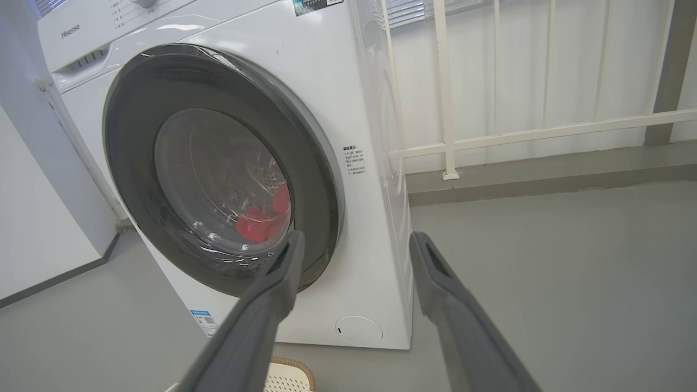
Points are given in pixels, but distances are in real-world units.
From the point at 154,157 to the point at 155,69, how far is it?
0.631 feet

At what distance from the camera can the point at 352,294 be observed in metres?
0.523

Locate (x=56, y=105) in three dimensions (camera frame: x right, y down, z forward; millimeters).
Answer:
(-1593, -504, 1411)

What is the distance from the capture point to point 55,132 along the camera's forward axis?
1.442m

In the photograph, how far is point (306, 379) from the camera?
0.444 metres

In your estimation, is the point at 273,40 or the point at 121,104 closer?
the point at 273,40

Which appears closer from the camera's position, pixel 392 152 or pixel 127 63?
pixel 127 63

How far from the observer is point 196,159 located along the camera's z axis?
56.1cm

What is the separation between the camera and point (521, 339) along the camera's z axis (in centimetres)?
53.9

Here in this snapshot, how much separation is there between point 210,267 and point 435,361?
512mm

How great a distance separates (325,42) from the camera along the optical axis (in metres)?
0.345

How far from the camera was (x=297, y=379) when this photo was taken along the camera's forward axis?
462mm

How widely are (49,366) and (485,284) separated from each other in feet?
4.552

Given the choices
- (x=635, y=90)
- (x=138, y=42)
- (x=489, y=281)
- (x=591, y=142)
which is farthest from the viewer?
(x=591, y=142)

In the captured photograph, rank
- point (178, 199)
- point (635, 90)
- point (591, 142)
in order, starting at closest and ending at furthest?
1. point (178, 199)
2. point (635, 90)
3. point (591, 142)

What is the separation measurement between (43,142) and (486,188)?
7.350 feet

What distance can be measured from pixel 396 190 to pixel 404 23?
788 mm

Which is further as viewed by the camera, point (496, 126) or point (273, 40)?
point (496, 126)

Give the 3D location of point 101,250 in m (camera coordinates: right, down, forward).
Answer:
(-1.444, 0.329, 1.550)

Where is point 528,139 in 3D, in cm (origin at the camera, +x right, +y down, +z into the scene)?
(75.3, -22.8, 106.0)

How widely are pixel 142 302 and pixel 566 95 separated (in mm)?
1825

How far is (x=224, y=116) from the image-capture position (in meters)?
0.489

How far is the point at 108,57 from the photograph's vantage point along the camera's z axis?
1.401 feet
